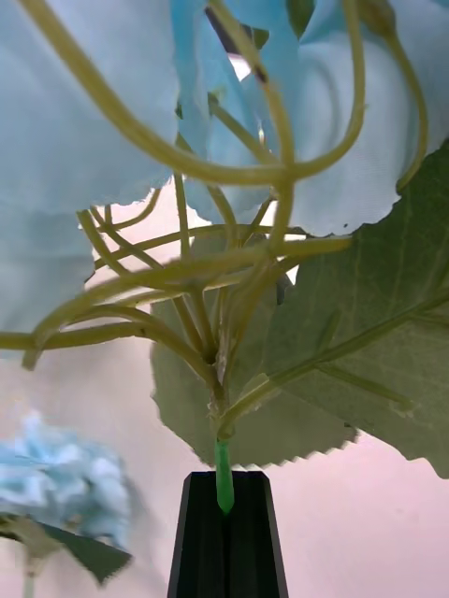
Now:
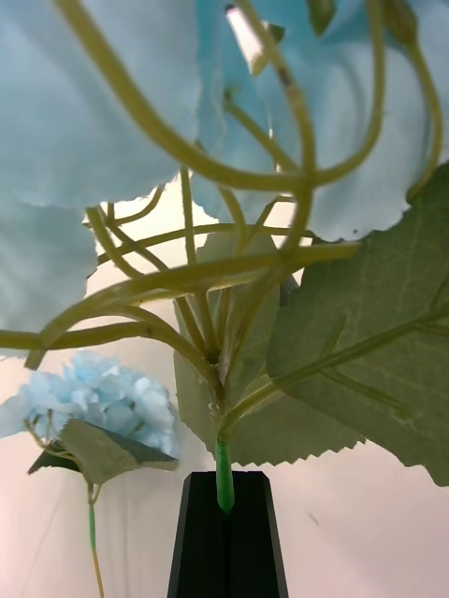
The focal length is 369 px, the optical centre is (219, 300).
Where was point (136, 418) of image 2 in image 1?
[92, 502]
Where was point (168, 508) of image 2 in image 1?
[109, 582]
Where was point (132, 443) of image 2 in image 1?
[88, 544]
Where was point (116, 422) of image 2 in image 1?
[70, 509]
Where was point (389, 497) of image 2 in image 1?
out of view
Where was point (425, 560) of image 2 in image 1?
out of view
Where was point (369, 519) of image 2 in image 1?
out of view
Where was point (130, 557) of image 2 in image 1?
out of view
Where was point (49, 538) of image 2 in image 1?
out of view
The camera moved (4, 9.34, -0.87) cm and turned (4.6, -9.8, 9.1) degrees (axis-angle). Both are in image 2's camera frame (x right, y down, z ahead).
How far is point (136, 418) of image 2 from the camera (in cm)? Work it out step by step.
Match in image 1: (92, 502)
Lens distortion: small
With the camera's turn undone = (92, 502) rotated by (-4.6, 9.8, -9.1) degrees = (190, 547)
Disparity in y = 547 − 418 = 129 px
Pixels from centre = 547 − 300 = 247 px
Depth = (focal length × move down − pixels from centre × move ahead) / disparity = (369 × 9.34 − 247 × (-0.87)) / 129 = (3446.46 − (-214.89)) / 129 = 3661.35 / 129 = 28.4 cm
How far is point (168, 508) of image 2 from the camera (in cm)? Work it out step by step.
Match in image 1: (109, 582)
Lens distortion: too large to triangulate
Depth by eye ≈ 29.2 cm
